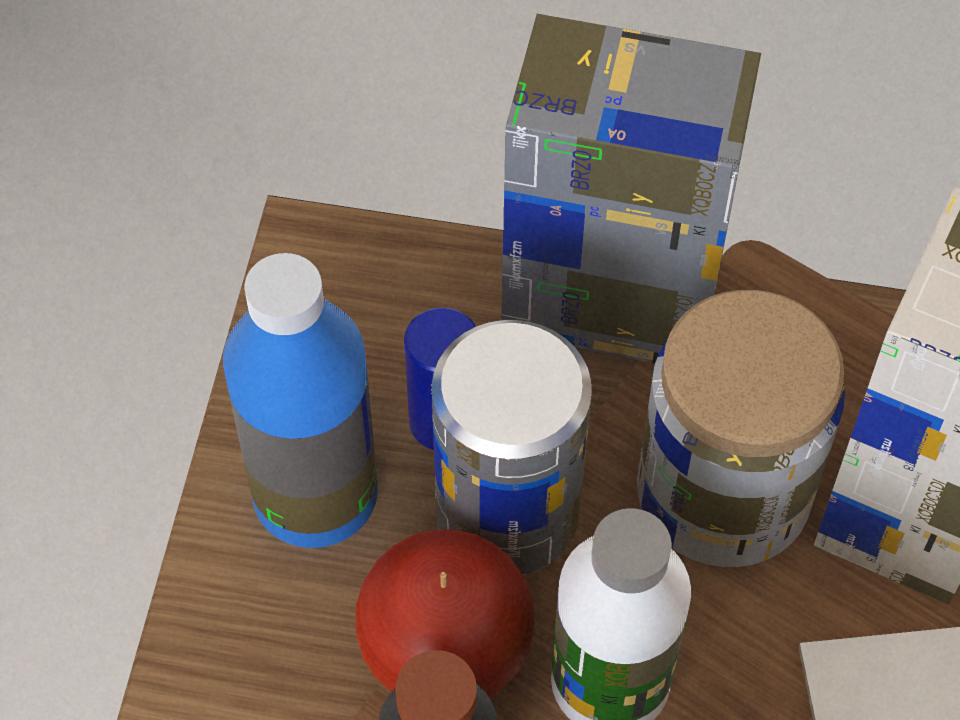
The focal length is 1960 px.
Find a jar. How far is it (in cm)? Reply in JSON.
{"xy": [740, 426], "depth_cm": 79.8}
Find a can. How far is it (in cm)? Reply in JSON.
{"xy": [511, 439], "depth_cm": 79.2}
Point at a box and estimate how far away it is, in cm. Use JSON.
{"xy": [619, 181], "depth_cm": 83.3}
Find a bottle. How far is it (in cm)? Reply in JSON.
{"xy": [301, 406], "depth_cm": 79.4}
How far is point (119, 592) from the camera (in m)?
1.852
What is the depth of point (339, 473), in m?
0.850
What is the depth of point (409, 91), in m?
2.159
